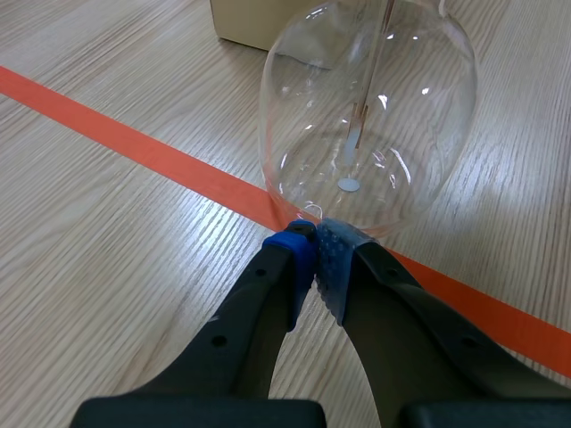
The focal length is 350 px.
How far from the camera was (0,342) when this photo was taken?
0.156 m

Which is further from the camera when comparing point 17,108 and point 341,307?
point 17,108

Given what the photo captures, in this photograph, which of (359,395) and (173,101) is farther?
(173,101)

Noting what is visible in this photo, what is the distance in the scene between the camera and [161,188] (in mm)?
198

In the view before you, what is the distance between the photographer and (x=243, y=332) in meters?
0.082

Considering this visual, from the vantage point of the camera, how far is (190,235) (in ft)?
0.600

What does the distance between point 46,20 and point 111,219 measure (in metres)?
0.215

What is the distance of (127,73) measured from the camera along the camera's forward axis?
9.83 inches

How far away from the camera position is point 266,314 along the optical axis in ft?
0.307

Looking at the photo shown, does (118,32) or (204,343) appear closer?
(204,343)

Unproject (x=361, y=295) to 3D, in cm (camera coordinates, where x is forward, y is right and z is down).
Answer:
(11.3, 2.4, 2.4)

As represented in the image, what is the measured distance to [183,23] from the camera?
0.921ft

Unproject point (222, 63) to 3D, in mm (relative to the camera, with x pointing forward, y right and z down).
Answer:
(254, -48, -115)

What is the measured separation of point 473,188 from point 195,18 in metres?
0.249

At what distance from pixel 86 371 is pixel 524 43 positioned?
35.4 cm

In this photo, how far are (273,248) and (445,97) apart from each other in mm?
173

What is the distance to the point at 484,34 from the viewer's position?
27.1 cm
